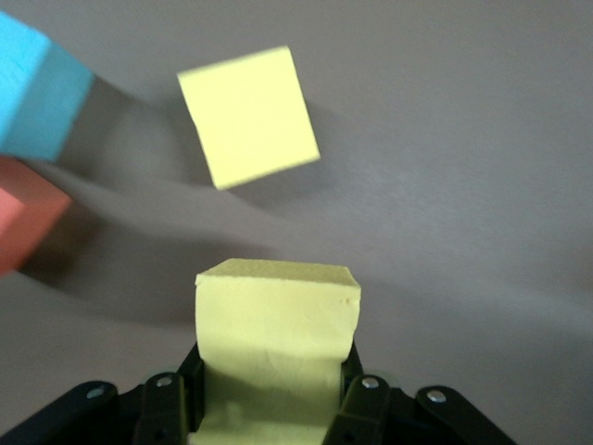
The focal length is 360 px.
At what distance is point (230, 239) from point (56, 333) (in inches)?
5.14

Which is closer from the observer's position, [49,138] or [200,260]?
[49,138]

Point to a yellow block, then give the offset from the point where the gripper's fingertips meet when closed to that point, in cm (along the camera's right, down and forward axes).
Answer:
(276, 338), offset (0.2, -2.3, -3.8)

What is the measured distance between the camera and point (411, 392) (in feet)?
0.966

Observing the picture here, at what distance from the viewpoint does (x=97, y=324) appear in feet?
0.795

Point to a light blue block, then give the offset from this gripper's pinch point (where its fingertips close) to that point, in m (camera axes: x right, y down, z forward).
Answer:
(37, 93), offset (-0.122, -0.130, 0.016)

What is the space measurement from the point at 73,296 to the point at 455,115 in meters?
0.304

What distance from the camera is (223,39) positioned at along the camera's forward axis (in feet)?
0.783

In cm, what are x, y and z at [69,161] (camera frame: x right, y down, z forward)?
(-14.7, -4.1, 22.9)

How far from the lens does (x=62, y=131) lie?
8.68 inches

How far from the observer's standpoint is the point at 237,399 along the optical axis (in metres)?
0.128

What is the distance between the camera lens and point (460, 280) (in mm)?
292

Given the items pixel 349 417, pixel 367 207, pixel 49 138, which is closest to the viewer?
pixel 349 417

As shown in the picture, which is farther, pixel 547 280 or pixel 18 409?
pixel 547 280

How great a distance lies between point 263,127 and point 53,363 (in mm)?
212

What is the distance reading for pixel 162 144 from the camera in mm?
238

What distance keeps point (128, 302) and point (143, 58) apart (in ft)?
0.532

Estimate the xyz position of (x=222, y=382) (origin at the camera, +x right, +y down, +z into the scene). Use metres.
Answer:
(-0.027, 0.056, 0.128)

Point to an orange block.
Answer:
[23, 217]

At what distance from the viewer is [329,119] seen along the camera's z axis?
25.8cm
